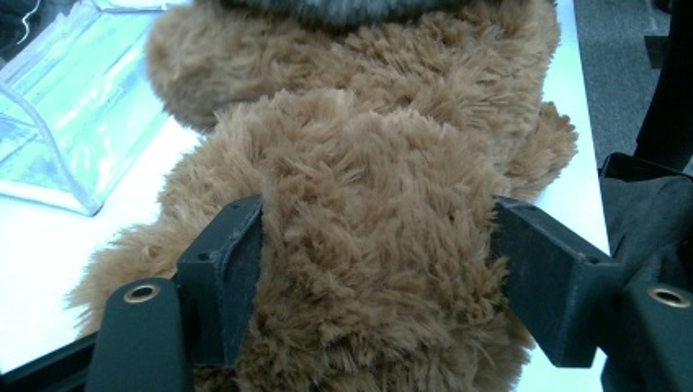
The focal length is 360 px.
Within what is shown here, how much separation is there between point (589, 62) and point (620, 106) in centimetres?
20.7

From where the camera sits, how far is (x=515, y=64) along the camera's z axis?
0.429 ft

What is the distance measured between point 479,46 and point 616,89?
125.4cm

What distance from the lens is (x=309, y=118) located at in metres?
0.107

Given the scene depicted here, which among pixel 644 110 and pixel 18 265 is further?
pixel 644 110

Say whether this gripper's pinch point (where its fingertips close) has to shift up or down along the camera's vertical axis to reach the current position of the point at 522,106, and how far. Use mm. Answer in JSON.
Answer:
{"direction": "up", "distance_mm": 40}

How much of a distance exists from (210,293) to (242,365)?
0.030m

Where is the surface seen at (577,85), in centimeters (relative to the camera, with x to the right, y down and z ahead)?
(16.1, -7.7, 24.5)

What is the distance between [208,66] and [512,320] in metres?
0.141

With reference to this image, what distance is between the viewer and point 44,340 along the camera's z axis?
0.198 m

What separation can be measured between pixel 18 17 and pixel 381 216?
43.1 cm

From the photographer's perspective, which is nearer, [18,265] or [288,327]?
[288,327]

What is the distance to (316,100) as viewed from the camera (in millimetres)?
112

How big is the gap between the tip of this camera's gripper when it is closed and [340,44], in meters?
0.070

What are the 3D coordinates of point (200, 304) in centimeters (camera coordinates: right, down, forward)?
(-2.6, 1.9, 6.3)

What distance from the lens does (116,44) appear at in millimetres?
357

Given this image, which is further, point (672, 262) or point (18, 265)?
point (672, 262)

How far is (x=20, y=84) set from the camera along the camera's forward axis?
13.53 inches

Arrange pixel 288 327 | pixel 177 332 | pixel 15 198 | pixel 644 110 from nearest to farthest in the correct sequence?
pixel 177 332 → pixel 288 327 → pixel 15 198 → pixel 644 110

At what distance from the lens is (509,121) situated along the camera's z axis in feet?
0.410

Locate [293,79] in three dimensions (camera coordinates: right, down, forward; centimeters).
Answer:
(-2.1, -4.5, 13.7)

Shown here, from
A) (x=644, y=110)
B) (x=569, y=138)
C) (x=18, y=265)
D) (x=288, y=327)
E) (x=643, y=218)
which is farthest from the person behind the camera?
(x=644, y=110)

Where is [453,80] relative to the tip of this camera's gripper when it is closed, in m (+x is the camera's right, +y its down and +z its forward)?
(0.027, -0.047, 0.007)

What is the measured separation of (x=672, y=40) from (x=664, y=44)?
1.133m

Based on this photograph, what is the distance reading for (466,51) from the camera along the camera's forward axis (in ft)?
0.418

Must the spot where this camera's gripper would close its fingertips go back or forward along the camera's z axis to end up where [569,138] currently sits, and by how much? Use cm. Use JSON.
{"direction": "forward", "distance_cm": 5.1}

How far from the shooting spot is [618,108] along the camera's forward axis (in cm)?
103.5
